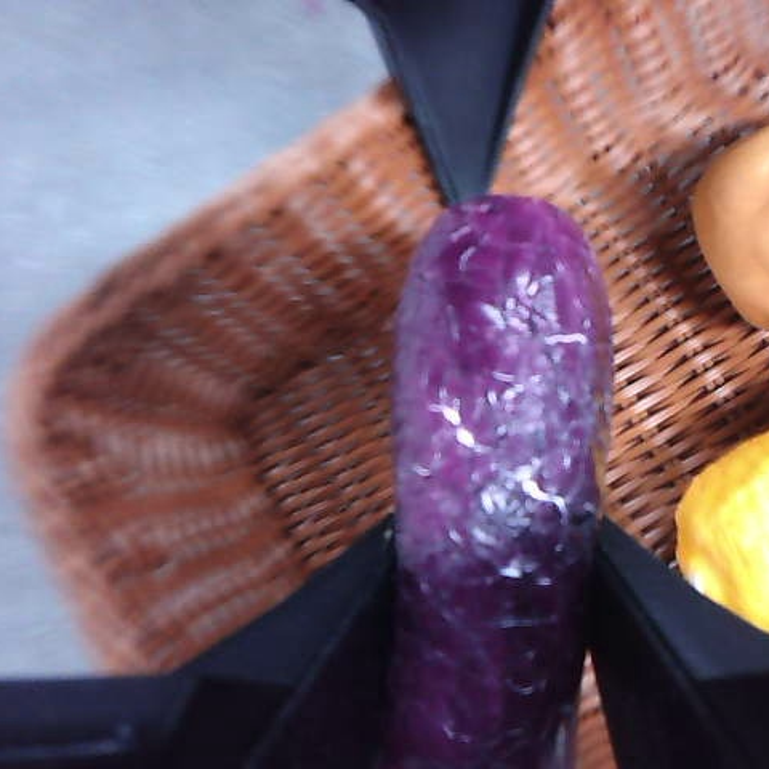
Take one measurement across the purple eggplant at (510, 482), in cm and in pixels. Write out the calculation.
True span ≈ 2.8 cm
Endpoints: (396, 480), (600, 484)
Span in pixels = √((600 − 396)² + (484 − 480)²) = 204 px
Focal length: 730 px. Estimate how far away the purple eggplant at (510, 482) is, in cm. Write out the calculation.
Distance from the camera = focal length × true span / span in pixels = 730 × 2.8 / 204 = 10.0 cm
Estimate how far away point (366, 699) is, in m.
0.08
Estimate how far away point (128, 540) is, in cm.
18.7
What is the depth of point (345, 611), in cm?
9.1
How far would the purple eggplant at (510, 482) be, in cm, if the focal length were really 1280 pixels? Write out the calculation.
Distance from the camera = focal length × true span / span in pixels = 1280 × 2.8 / 204 = 17.6 cm
